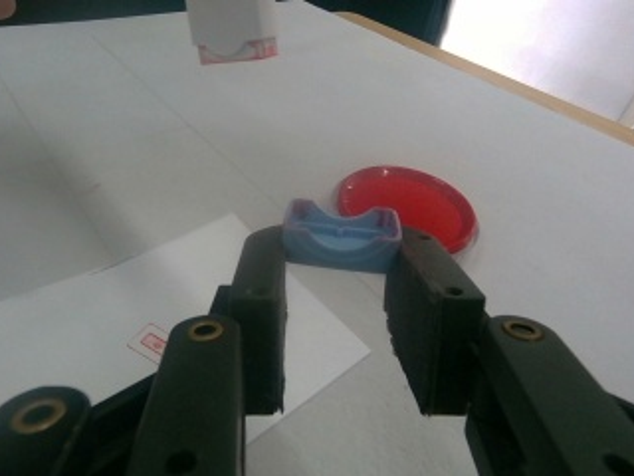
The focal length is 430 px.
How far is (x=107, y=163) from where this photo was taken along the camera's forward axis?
255 mm

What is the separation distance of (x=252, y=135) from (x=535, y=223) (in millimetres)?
191

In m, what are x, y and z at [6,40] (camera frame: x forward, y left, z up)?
(0.369, 0.276, 0.176)

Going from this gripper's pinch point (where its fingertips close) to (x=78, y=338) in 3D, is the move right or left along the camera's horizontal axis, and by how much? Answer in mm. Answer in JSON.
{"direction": "left", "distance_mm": 99}

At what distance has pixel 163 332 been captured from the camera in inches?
6.84

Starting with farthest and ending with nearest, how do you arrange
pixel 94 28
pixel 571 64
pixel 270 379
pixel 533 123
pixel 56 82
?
pixel 571 64, pixel 94 28, pixel 533 123, pixel 56 82, pixel 270 379

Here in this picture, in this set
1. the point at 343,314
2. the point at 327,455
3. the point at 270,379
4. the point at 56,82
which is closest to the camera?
the point at 270,379

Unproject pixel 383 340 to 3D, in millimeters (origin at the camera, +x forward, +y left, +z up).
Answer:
(186, -28, -44)

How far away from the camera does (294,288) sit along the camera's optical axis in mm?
201

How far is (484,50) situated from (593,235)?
1.627 metres

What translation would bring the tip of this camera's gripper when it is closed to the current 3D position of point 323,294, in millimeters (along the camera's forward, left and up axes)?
(88, 1, -20)

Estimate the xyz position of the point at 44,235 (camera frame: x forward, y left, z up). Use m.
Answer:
(0.206, 0.134, 0.002)

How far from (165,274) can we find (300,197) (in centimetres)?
9.3

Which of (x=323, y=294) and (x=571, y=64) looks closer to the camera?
(x=323, y=294)

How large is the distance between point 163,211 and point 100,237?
0.115 feet

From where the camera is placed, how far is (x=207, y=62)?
0.133 metres

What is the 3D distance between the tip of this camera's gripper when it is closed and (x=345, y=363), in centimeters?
7.7

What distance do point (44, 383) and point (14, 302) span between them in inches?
1.78

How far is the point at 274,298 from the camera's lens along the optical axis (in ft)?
0.212

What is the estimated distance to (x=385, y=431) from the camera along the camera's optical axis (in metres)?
0.156

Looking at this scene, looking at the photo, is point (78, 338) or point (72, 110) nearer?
point (78, 338)

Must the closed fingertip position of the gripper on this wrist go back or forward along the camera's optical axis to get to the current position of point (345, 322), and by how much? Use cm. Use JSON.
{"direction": "forward", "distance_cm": 7.8}

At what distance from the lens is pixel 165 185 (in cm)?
24.7

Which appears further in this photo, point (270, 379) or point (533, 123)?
point (533, 123)

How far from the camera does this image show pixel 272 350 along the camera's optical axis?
0.216 feet

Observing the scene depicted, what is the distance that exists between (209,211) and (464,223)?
0.138 m

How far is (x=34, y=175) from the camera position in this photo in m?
0.239
